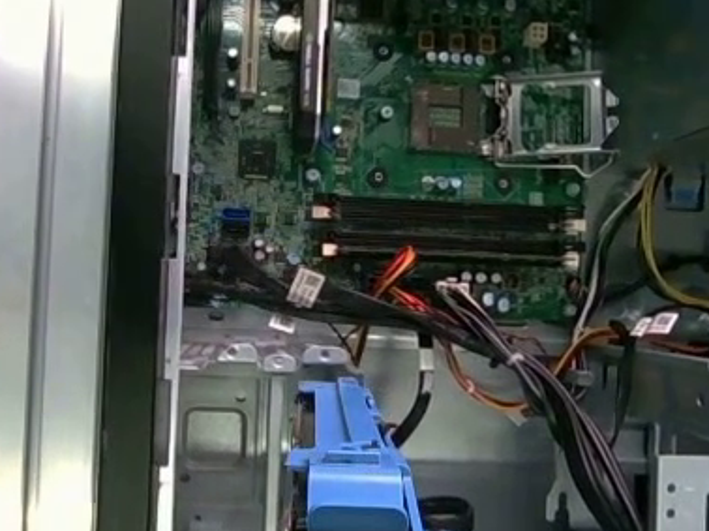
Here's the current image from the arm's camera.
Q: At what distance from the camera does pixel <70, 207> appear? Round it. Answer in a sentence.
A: It's about 0.43 m away.
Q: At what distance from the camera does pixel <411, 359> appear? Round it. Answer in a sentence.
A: It's about 0.45 m away.
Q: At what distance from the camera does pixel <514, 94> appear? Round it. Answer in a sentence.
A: It's about 0.45 m away.
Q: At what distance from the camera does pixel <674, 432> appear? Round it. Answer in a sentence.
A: It's about 0.35 m away.
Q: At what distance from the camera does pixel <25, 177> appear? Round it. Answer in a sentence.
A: It's about 0.42 m away.
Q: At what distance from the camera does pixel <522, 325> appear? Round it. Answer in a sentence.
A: It's about 0.45 m away.
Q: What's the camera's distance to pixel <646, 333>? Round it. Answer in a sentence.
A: I'd estimate 0.38 m.
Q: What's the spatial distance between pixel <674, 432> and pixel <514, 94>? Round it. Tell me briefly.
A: Close to 0.21 m.
